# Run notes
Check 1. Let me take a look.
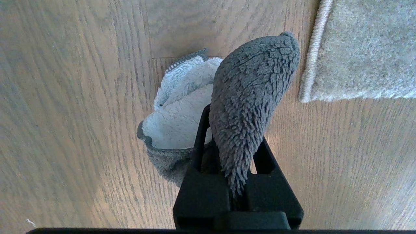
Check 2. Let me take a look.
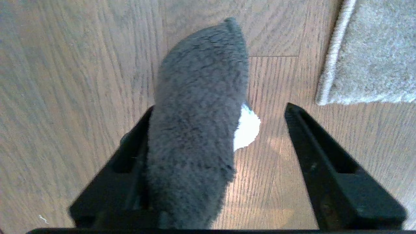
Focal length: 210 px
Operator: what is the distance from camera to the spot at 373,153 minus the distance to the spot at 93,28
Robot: 10.6 cm
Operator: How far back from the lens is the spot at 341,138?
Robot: 25.5 cm
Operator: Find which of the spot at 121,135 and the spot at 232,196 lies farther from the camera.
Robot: the spot at 232,196
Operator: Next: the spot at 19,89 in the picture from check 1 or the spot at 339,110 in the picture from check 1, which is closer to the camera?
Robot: the spot at 19,89 in the picture from check 1
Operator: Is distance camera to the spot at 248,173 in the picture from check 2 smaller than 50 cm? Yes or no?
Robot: yes
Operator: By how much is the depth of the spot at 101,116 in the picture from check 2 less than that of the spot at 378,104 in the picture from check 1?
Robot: 4.2 cm
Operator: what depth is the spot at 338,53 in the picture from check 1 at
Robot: 20.2 cm
